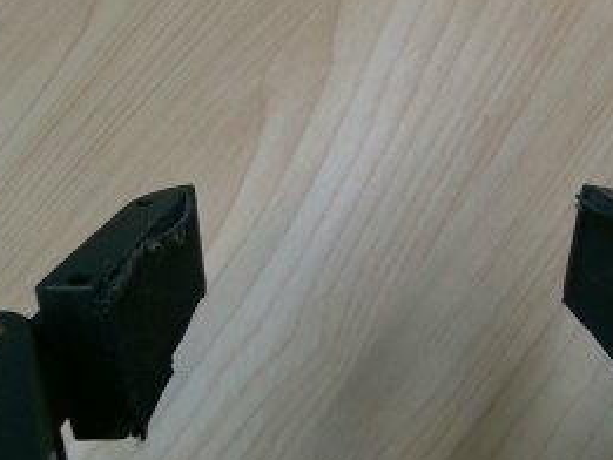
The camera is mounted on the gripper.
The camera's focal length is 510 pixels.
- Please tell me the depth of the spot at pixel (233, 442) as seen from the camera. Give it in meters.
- Its depth is about 0.138 meters.
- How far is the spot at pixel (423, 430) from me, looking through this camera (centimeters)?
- Close to 12.5 centimeters.
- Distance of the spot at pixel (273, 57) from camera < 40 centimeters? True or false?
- true
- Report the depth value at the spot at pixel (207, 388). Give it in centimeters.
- 14.6 centimeters, roughly.
